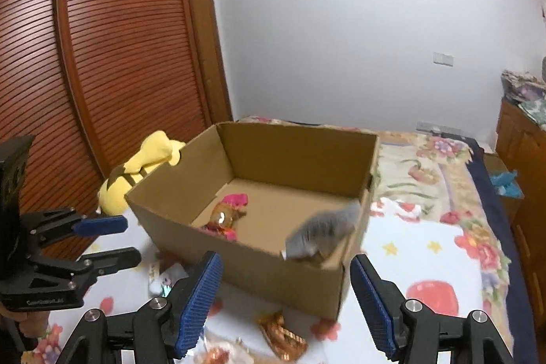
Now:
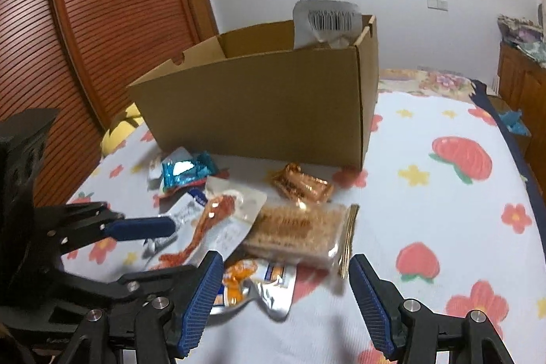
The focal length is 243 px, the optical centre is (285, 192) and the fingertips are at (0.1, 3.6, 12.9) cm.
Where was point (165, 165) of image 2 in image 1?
[164, 282]
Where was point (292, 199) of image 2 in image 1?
[274, 350]
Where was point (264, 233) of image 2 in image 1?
out of view
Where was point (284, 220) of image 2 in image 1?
out of view
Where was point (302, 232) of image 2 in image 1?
out of view
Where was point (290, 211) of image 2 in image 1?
out of view
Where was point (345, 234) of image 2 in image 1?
out of view
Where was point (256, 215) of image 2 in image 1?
out of view
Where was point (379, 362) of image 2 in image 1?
out of view
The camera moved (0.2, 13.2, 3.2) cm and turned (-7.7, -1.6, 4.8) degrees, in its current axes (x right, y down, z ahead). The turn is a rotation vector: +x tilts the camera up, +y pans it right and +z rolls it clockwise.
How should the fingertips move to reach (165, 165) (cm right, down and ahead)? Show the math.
Same point in image 1: (164, 282)
Lens distortion: too large to triangulate
Estimated depth: about 25.8 cm
Right of the camera: about -14.0 cm
Down from the camera: about -3.3 cm
From the fingertips = (right, down, depth) - fingertips = (-14.0, -3.3, 25.8) - (0.1, 3.6, 12.9) = (-14.1, -6.9, 12.9) cm
Is that point where the fingertips would close? no
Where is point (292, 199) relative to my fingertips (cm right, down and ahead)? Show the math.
Same point in image 1: (274, 350)
Lens distortion: too large to triangulate
Estimated depth: about 20.7 cm
Right of the camera = (x - centre x) * depth / focal length = (292 - 285) * 20.7 / 243 = 0.6 cm
Down from the camera = (y - centre y) * depth / focal length = (199 - 192) * 20.7 / 243 = 0.6 cm
From the fingertips = (right, down, depth) - fingertips = (0.6, 0.6, 20.7) - (0.1, 3.6, 12.9) = (0.5, -3.0, 7.8) cm
Is that point where the fingertips would close? no
